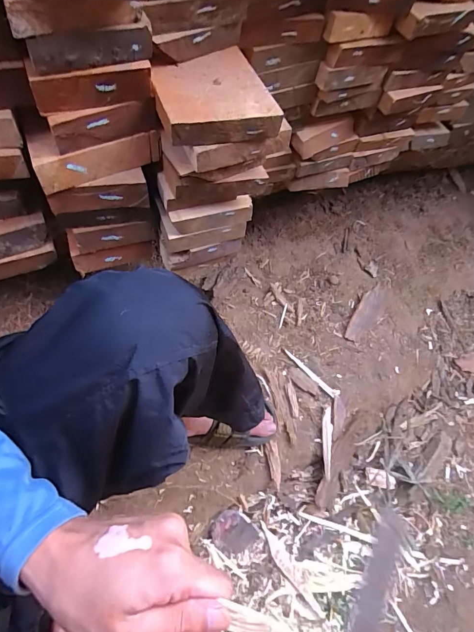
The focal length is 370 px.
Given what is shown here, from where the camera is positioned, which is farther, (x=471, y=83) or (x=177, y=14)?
(x=471, y=83)

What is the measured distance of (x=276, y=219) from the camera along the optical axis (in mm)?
950

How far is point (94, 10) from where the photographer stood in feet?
0.982

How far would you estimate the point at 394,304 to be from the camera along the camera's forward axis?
95.0 cm

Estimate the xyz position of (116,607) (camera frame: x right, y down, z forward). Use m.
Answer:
(-0.074, 0.175, 0.239)

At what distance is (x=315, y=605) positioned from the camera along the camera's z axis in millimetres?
699

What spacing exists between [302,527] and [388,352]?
0.402 m

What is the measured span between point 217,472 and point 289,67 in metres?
0.680

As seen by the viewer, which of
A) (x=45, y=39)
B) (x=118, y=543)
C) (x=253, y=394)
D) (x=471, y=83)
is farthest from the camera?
(x=471, y=83)

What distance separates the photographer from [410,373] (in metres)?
0.882

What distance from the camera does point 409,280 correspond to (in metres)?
1.001

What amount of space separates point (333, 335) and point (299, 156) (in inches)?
16.00

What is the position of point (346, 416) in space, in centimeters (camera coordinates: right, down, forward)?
(21.4, 19.4, 77.9)

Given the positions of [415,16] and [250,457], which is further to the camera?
[250,457]

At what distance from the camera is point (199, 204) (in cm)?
50.0

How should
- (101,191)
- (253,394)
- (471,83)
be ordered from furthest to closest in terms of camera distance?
(471,83)
(253,394)
(101,191)

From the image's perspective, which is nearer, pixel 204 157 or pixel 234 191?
pixel 204 157

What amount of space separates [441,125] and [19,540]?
943 millimetres

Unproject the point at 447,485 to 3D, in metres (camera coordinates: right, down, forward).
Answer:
(0.427, 0.342, 0.835)

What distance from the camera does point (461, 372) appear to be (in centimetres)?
93.3

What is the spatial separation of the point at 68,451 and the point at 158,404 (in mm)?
103

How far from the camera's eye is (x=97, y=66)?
34.0 cm

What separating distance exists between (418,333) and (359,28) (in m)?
0.684
